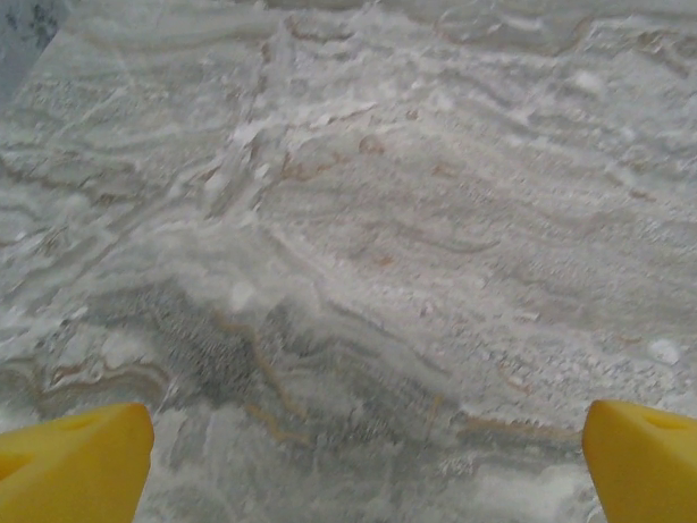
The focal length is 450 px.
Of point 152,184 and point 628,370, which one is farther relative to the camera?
point 152,184

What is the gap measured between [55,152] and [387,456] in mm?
250

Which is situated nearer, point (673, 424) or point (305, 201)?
point (673, 424)

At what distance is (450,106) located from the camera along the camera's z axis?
0.260 m

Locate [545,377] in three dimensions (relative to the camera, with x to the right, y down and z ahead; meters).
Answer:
(0.077, 0.045, 0.172)

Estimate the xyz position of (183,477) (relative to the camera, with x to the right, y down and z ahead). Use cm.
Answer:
(-6.0, 7.8, 16.2)

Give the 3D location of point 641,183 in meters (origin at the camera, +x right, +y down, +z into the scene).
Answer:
(0.149, -0.040, 0.220)

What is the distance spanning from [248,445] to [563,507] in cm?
11.3

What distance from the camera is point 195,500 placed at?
15.8cm

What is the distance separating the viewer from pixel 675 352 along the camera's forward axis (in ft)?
0.570

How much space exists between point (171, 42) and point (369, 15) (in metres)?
0.142

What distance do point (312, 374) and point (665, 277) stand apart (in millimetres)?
160

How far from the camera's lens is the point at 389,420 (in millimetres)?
168

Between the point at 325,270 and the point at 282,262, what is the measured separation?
21 millimetres

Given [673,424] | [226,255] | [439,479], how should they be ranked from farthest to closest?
[226,255] → [439,479] → [673,424]

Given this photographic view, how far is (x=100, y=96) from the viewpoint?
28.7 cm

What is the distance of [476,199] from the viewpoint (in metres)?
0.221

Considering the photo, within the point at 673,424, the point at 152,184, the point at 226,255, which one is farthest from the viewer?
the point at 152,184

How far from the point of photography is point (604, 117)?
247 mm

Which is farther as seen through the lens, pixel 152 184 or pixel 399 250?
pixel 152 184

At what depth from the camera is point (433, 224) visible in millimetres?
215

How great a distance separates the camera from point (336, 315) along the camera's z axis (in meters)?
0.193

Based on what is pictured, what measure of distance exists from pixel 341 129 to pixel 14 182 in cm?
18.5
